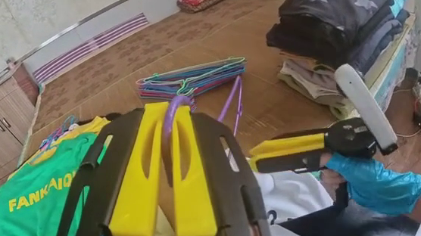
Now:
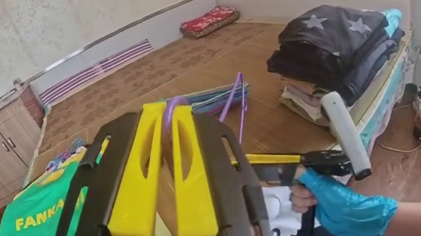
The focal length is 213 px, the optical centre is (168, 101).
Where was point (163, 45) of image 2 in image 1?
[159, 19]
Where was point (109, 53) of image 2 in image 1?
[104, 28]
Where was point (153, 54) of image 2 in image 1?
[149, 29]
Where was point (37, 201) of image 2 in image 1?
[30, 181]
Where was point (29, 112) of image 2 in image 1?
[24, 91]
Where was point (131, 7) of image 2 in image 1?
out of view
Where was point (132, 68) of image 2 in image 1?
[128, 43]
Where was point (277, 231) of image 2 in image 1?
[273, 214]
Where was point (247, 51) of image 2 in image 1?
[245, 26]
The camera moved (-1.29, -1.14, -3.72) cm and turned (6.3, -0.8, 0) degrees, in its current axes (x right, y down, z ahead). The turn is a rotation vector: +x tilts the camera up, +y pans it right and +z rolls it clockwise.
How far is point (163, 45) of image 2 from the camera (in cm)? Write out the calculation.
Same point in image 1: (159, 19)
Lens distortion: small
Corrected for the turn = (159, 19) rotated by (-6.3, 0.8, 0) degrees = (162, 45)
Disparity in x = 162 - 163 = -1 px, too small to triangulate
Estimated depth ~ 278.2 cm
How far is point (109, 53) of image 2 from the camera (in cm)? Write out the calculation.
Same point in image 1: (104, 28)
Lens distortion: small
Corrected for the turn = (104, 28) rotated by (-6.3, 0.8, 0) degrees = (109, 54)
Disparity in y = 54 - 53 = 1 px, too small to triangulate
Estimated depth ~ 256.7 cm
